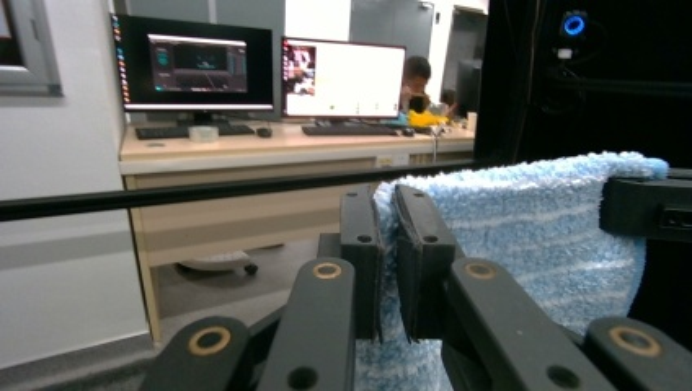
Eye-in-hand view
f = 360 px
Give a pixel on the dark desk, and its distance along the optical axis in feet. I don't see any dark desk in this image.
Find the wooden desk and give the pixel. column 284, row 150
What's the z-distance of the point at column 43, row 175 from the camera? Tell me briefly. Roughly 3.2 feet from the viewpoint.
